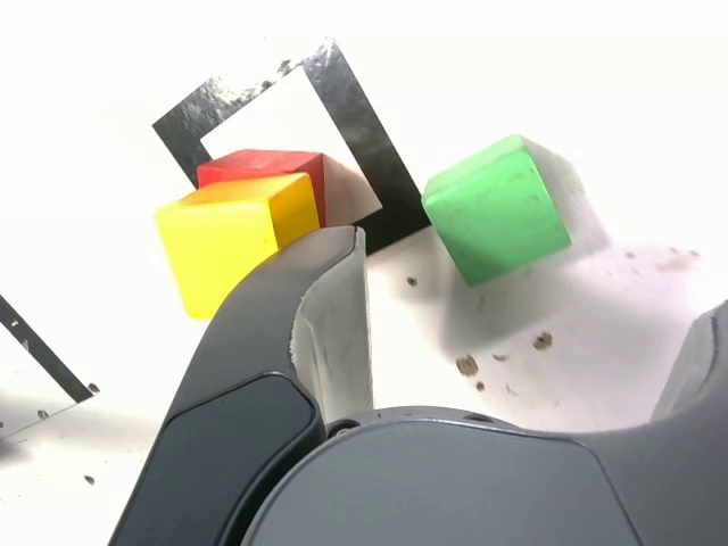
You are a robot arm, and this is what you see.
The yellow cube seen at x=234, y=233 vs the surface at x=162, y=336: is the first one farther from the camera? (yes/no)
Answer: No.
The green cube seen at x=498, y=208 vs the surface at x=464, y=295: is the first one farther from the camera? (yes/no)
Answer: No.
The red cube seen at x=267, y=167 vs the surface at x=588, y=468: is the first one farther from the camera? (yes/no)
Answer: Yes.
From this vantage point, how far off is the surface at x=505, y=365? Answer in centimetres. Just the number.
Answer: 23
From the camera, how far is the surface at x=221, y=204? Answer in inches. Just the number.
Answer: 5
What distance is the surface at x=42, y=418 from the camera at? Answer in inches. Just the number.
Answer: 13
